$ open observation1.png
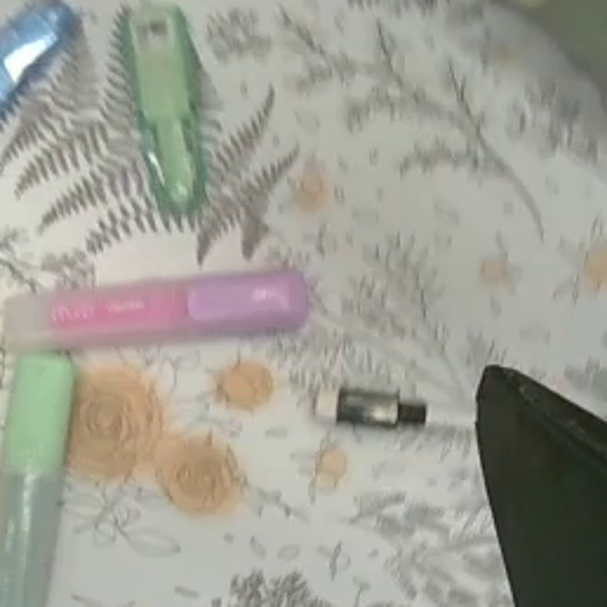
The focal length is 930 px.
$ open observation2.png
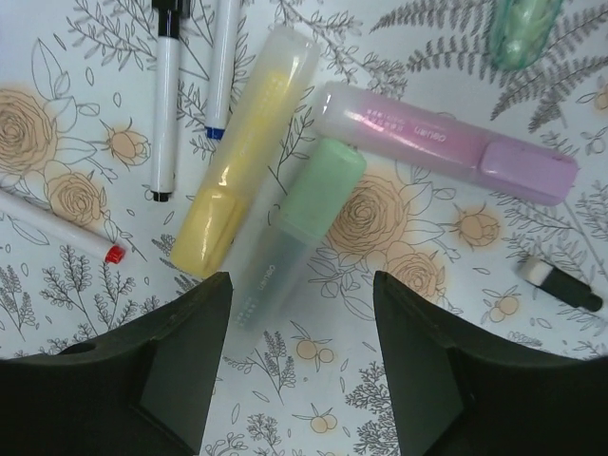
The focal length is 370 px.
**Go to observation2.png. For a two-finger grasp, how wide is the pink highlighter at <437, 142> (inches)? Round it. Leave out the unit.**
1

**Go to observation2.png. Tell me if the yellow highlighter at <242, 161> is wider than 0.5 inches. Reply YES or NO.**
YES

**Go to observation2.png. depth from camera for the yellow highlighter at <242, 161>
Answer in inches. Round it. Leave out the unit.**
6

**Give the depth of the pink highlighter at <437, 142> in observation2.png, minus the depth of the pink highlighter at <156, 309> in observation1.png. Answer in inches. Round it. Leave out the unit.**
-8

